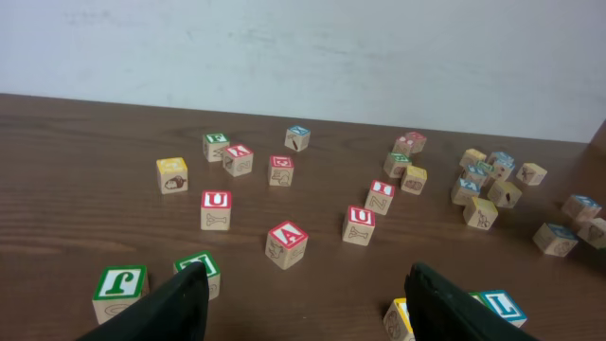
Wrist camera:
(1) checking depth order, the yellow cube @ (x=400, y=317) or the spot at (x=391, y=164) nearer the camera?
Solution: the yellow cube @ (x=400, y=317)
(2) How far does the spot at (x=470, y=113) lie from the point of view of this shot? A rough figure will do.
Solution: 29 inches
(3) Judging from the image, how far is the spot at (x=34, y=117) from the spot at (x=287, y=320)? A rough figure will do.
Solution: 19 inches
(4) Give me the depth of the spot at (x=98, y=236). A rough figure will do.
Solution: 12 inches
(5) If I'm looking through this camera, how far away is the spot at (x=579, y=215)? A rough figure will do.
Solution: 19 inches
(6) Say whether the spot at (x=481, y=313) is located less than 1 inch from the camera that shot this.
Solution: no
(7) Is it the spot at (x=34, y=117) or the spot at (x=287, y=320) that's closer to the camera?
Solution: the spot at (x=287, y=320)
